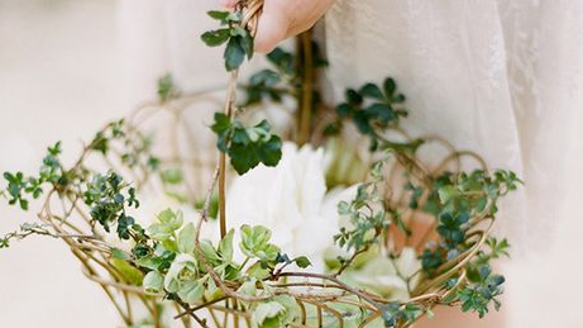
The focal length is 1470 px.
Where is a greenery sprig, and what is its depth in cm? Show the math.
Location: (247, 142)
Edge pixels: (211, 126), (280, 158)
Apparent size = sqrt((280 - 211)^2 + (158 - 126)^2) = 76 px
Real size: about 4.6 cm
Depth = focal length * real size / apparent size = 1470 * 4.6 / 76 = 89.0 cm
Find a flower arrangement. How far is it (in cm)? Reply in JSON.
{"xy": [272, 223], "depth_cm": 98.0}
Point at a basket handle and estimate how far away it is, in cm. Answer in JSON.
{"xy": [304, 99], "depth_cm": 110.3}
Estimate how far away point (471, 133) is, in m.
1.04
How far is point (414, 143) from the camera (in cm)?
104.5
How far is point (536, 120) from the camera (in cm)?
105.4
